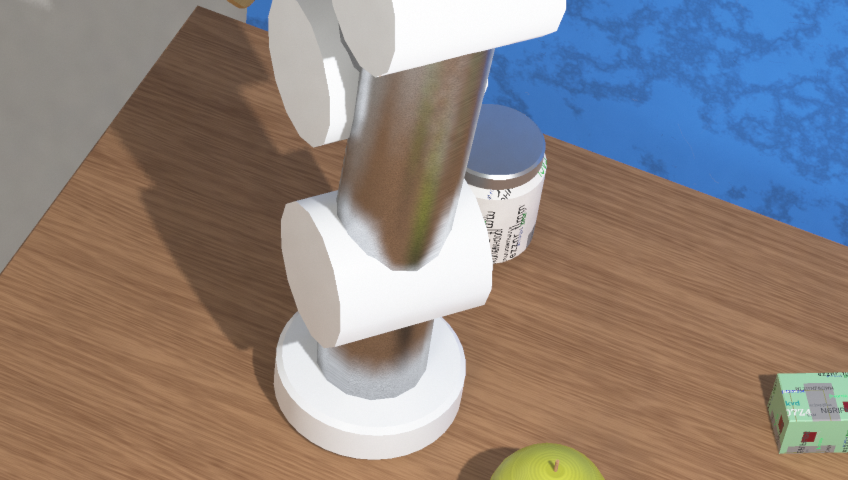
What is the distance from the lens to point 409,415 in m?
1.874

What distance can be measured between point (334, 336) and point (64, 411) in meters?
0.221

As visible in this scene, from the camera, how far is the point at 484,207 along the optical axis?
1968 millimetres

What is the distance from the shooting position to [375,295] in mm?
1774

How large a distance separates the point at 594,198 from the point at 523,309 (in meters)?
0.130

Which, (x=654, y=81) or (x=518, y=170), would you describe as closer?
(x=518, y=170)

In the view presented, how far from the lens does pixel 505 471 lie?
181.1 cm

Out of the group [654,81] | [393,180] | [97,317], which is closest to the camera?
[393,180]

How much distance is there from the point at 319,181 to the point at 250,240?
0.081 meters

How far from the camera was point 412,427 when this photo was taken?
187.1cm

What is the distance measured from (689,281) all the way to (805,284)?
88mm

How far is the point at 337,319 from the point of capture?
1.778 meters

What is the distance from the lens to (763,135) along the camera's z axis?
7.247 ft

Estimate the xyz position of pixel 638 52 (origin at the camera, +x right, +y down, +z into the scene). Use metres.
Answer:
(0.173, -0.151, 2.202)

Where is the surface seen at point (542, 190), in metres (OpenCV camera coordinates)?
(0.090, -0.038, 2.079)

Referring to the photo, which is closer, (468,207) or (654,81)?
(468,207)

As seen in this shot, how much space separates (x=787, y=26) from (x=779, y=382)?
13.11 inches

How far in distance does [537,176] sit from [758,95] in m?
0.284

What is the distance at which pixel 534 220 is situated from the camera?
201.5 cm

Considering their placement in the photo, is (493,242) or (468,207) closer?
(468,207)

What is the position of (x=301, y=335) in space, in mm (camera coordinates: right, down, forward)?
(-86, 67, 1912)

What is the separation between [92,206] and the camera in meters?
2.021

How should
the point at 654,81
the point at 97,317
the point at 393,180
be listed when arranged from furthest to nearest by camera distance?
1. the point at 654,81
2. the point at 97,317
3. the point at 393,180
